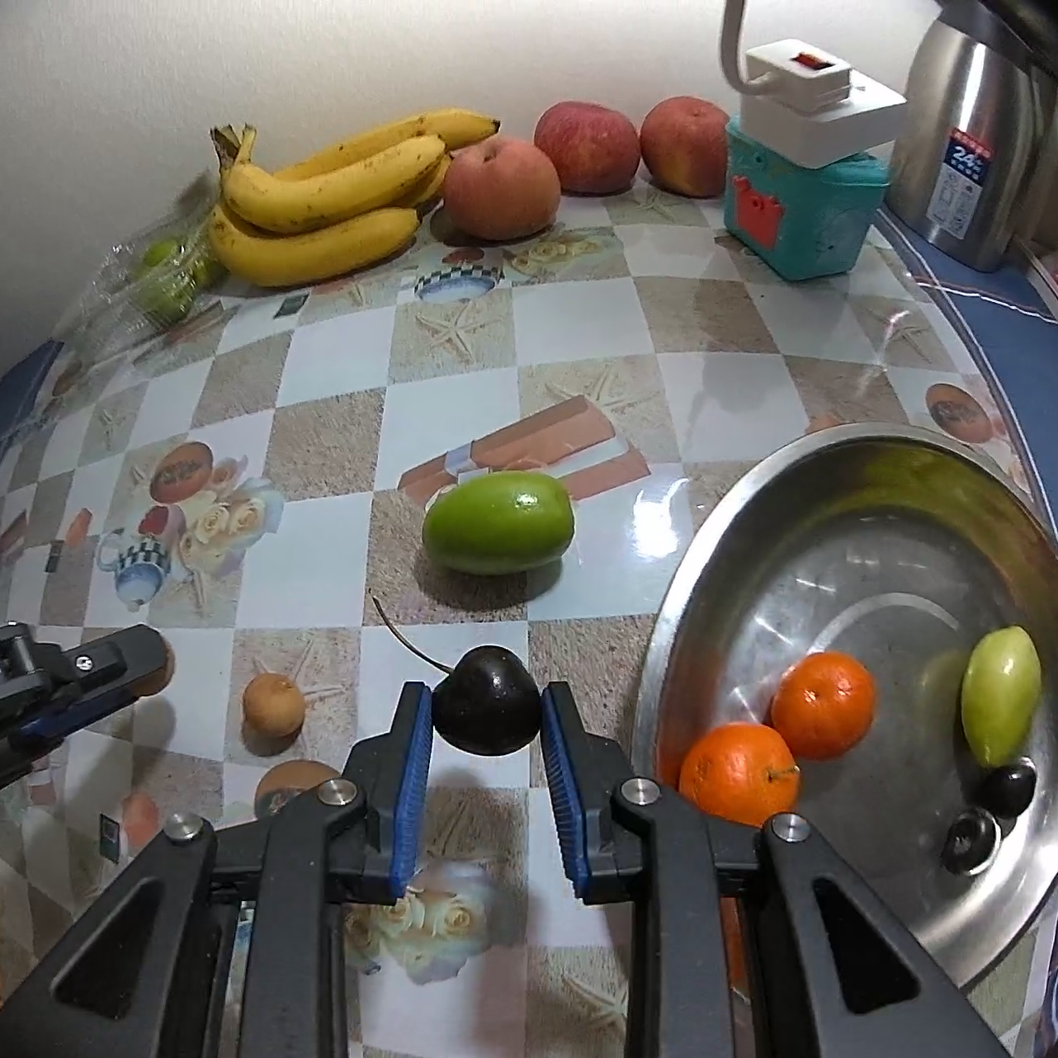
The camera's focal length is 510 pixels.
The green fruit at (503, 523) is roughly 1.4in across.
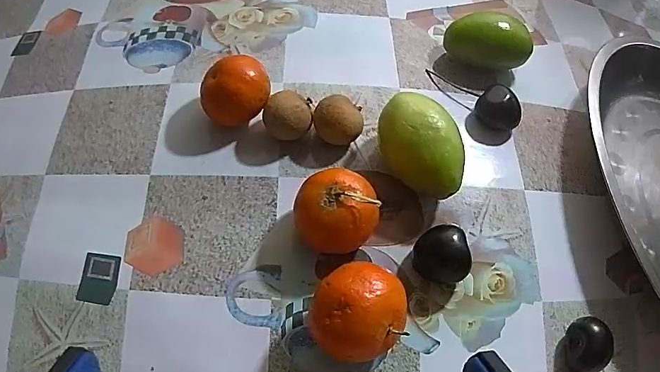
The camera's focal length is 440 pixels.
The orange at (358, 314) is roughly 1.5in across.
